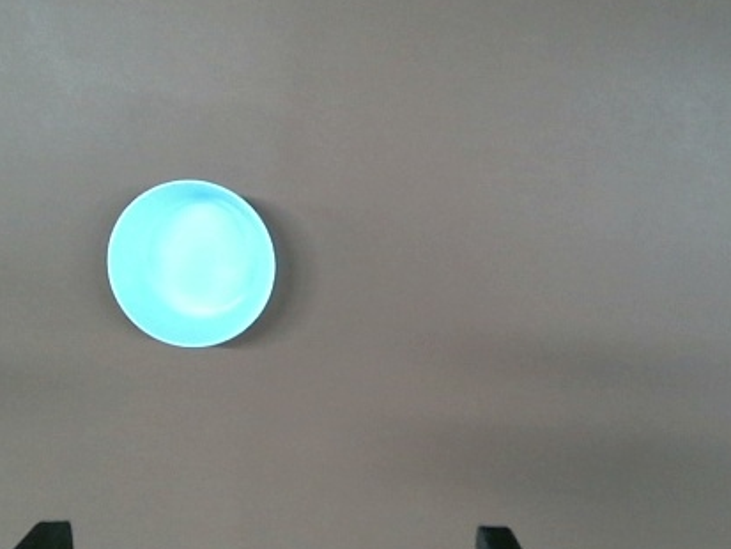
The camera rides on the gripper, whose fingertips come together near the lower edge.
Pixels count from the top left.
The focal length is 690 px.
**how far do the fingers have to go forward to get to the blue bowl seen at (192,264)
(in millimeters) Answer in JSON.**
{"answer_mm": 370}

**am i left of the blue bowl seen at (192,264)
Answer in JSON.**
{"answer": false}

